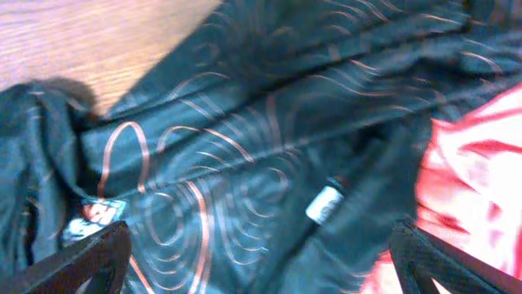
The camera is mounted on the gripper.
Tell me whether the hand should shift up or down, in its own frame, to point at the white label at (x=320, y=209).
The gripper should go down.
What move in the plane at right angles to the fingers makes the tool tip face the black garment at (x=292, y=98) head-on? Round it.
Shift it 3 centimeters right and 0 centimeters up.
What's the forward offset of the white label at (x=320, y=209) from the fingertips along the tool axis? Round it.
Roughly 14 centimeters ahead of the tips.
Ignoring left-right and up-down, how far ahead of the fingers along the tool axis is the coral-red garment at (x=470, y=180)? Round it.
Still 15 centimeters.
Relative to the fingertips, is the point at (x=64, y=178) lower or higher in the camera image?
In the camera image, the point at (x=64, y=178) appears higher than the fingertips.
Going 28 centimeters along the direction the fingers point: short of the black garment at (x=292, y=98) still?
no
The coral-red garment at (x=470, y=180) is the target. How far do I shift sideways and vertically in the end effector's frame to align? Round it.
It's 21 centimeters right and 7 centimeters down.
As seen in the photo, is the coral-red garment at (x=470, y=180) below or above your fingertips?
The coral-red garment at (x=470, y=180) appears above the fingertips in the photo.
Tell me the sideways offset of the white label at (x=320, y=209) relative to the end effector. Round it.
Looks like 6 centimeters right.
